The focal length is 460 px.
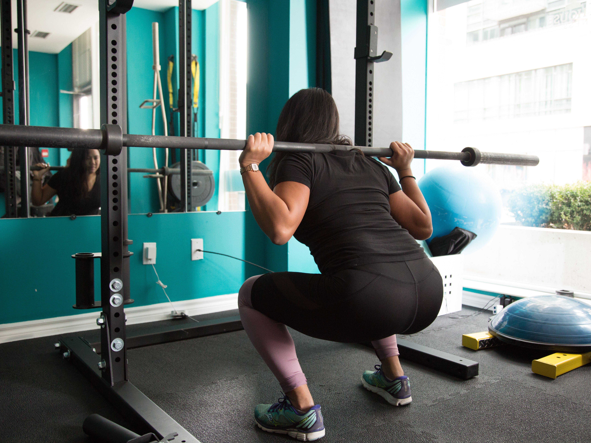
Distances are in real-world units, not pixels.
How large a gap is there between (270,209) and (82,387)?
1.16 meters

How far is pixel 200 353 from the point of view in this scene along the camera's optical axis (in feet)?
7.20

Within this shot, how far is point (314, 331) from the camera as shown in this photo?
1.30m

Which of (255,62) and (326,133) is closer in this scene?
(326,133)

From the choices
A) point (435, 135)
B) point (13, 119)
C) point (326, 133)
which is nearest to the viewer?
point (326, 133)

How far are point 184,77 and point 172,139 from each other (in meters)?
1.54

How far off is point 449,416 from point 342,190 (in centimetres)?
85

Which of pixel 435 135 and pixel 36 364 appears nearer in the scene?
pixel 36 364

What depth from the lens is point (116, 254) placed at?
5.28ft

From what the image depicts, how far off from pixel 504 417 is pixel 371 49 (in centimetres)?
145

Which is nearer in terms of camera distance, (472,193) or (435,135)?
(472,193)

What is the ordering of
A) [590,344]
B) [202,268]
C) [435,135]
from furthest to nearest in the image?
1. [435,135]
2. [202,268]
3. [590,344]

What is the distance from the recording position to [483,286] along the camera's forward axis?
10.3ft

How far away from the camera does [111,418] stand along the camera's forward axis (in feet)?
5.05

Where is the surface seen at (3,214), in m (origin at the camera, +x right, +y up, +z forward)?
(-1.52, 0.03, 2.40)

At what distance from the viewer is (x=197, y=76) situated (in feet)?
11.4

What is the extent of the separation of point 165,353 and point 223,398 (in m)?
0.60

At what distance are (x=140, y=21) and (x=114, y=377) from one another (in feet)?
9.43

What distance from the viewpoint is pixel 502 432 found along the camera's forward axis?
144 cm

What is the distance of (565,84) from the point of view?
2871 millimetres

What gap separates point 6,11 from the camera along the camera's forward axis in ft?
7.70

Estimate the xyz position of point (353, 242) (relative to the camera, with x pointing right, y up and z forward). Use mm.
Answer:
(158, -58, 1271)

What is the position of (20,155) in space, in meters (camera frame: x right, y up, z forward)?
(-1.45, 0.35, 2.44)
